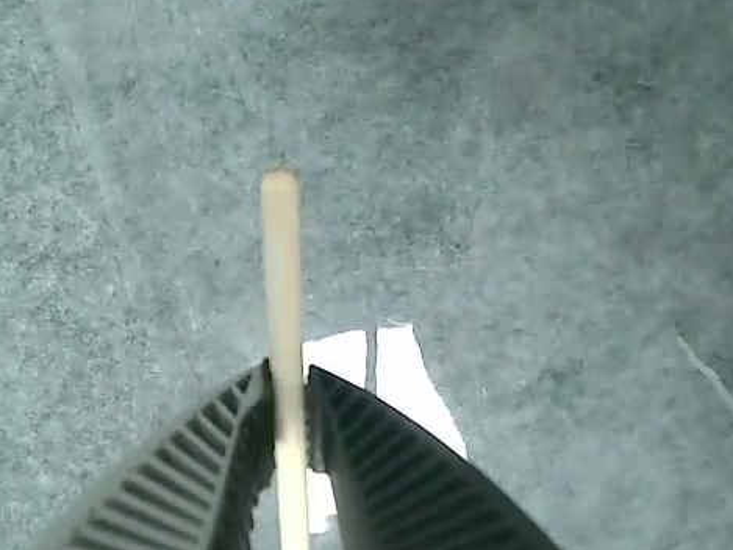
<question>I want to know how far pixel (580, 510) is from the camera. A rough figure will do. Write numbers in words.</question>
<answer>twenty-three centimetres</answer>
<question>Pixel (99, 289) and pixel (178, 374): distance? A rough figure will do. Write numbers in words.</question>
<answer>four centimetres</answer>
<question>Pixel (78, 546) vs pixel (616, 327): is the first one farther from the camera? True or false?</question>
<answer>false</answer>
